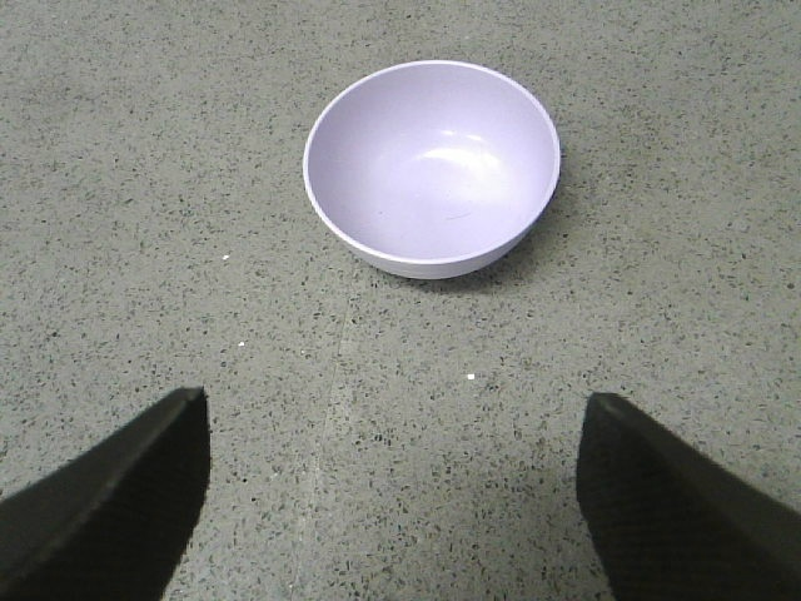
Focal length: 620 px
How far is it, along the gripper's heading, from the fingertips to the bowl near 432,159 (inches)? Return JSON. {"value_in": 10.7}
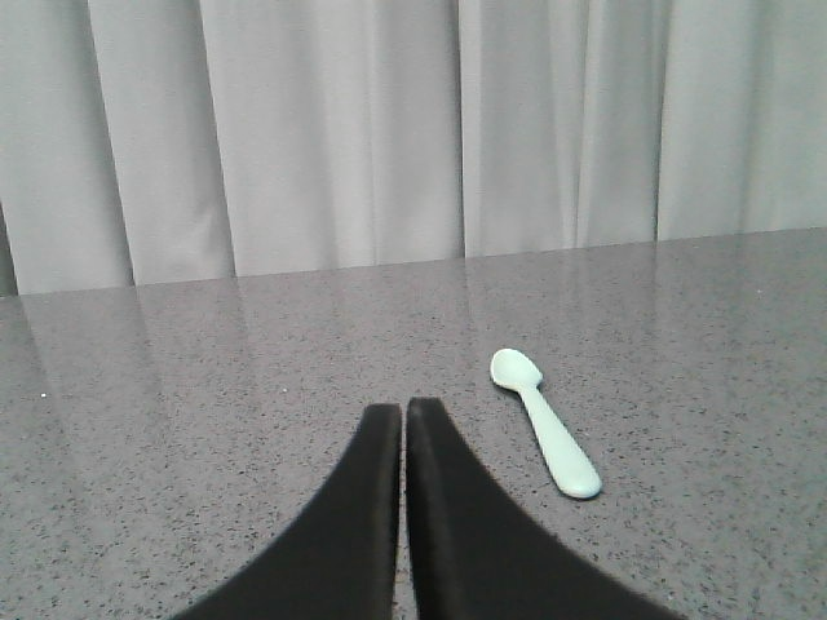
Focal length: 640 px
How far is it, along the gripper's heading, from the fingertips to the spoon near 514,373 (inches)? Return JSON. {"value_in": 10.7}
